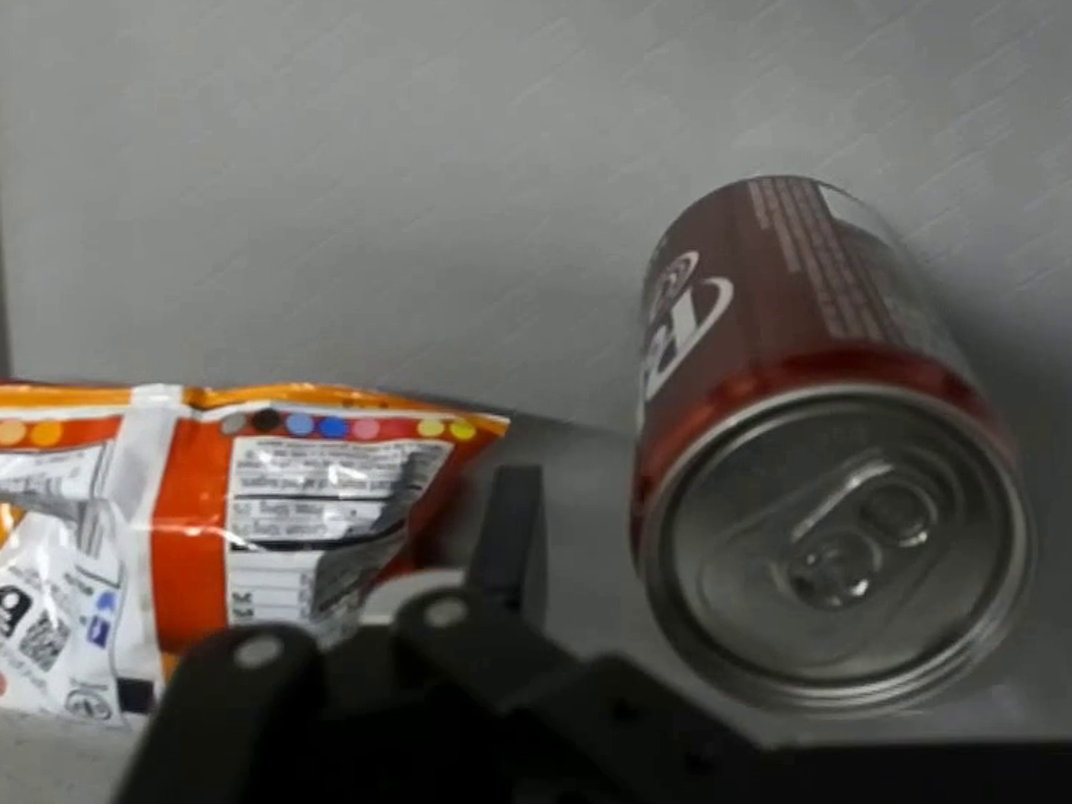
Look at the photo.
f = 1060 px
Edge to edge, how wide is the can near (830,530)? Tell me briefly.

The physical width of the can near (830,530) comes out to 5.0 cm.

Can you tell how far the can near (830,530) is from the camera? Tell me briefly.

The can near (830,530) is at a depth of 14.3 cm.

